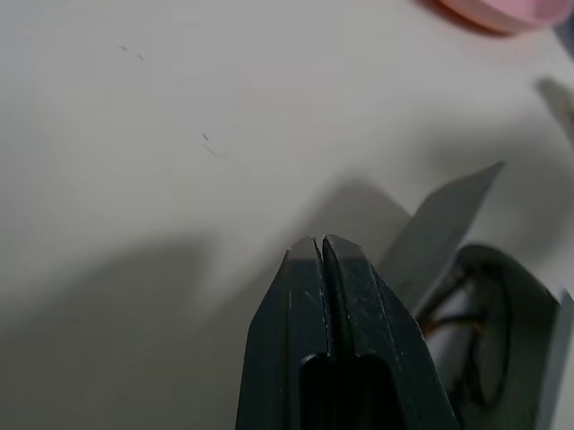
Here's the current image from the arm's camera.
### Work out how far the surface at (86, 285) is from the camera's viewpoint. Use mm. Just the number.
116

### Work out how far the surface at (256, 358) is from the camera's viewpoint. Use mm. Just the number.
61

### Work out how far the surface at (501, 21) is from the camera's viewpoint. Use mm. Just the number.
265

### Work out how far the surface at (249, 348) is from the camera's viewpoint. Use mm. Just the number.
64

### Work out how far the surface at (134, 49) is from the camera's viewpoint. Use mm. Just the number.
159

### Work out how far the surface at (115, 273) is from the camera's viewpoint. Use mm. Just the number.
120

